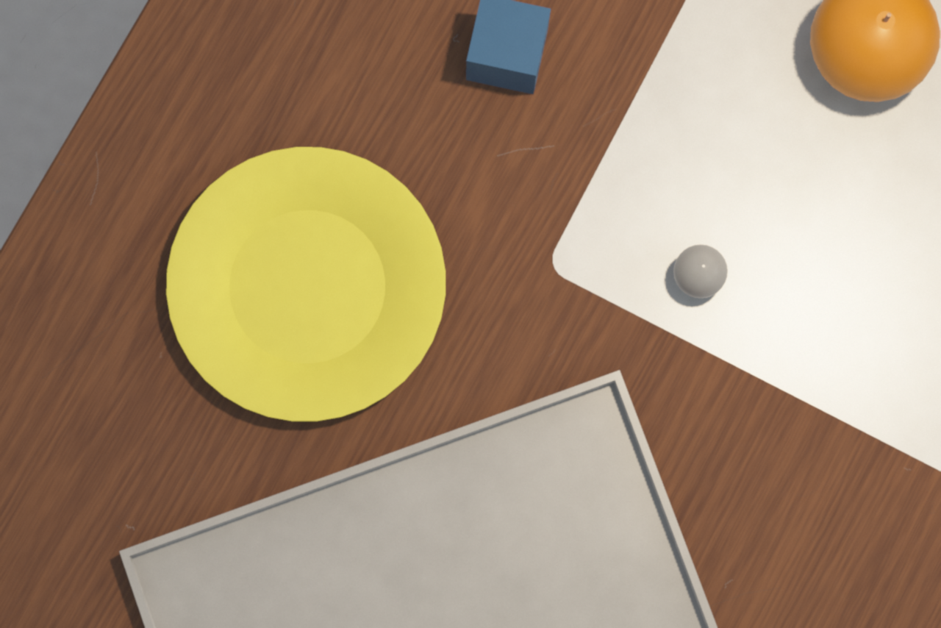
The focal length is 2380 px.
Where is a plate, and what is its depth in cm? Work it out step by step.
Position in the image: (306, 284)
Endpoints: (167, 284), (445, 284)
Span in pixels = 445 - 167 = 278 px
True span ~ 16.0 cm
Depth = focal length * true span / span in pixels = 2380 * 16.0 / 278 = 137.0 cm
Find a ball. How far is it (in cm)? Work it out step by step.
Position in the image: (700, 270)
Endpoints: (681, 252), (719, 290)
Span in pixels = sqrt((719 - 681)**2 + (290 - 252)**2) = 54 px
True span ~ 3.0 cm
Depth = focal length * true span / span in pixels = 2380 * 3.0 / 54 = 132.2 cm
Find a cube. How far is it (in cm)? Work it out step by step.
Position in the image: (507, 44)
Endpoints: (472, 36), (543, 51)
Span in pixels = sqrt((543 - 472)**2 + (51 - 36)**2) = 73 px
True span ~ 4.2 cm
Depth = focal length * true span / span in pixels = 2380 * 4.2 / 73 = 136.9 cm
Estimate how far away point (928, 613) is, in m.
1.357
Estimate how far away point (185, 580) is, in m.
1.353
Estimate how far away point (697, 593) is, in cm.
134.5
